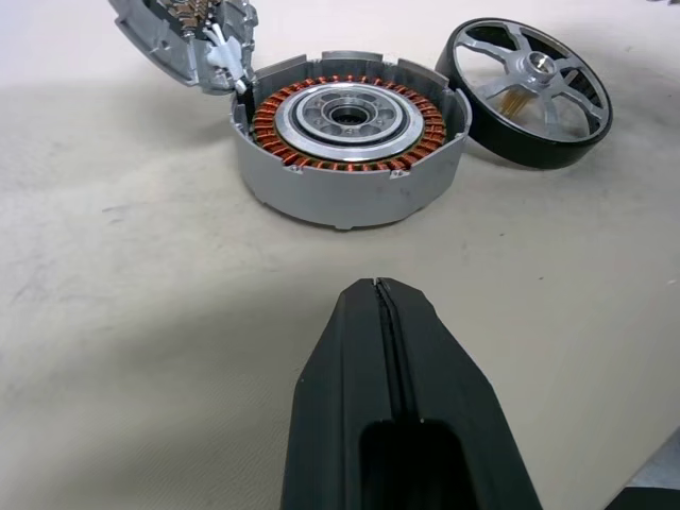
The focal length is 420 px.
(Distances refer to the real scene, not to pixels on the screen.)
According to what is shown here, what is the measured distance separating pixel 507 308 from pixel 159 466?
108 mm

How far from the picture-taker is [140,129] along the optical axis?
7.57 inches

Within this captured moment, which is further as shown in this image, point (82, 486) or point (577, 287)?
point (577, 287)

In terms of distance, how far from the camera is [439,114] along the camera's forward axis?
6.79 inches

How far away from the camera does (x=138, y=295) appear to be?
5.21 inches

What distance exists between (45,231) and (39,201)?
0.02 metres

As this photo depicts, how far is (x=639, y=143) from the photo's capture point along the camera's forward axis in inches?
7.84

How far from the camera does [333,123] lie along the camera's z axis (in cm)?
16.1

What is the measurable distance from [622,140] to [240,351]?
7.90 inches

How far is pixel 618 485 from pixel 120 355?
0.14 meters

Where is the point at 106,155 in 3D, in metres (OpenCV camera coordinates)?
(-0.100, -0.043, 0.179)

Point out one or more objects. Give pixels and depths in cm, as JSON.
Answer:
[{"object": "lid", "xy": [185, 37], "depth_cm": 14.5}, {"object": "copper-wound motor housing", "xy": [349, 133], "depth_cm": 15.7}]

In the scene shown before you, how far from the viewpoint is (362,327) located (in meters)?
0.07

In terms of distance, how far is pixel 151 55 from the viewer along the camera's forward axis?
0.13 meters

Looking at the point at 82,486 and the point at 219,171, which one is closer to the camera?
the point at 82,486

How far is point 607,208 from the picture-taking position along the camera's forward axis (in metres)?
0.17

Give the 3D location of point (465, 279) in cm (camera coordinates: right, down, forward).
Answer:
(4.2, 0.8, 14.1)
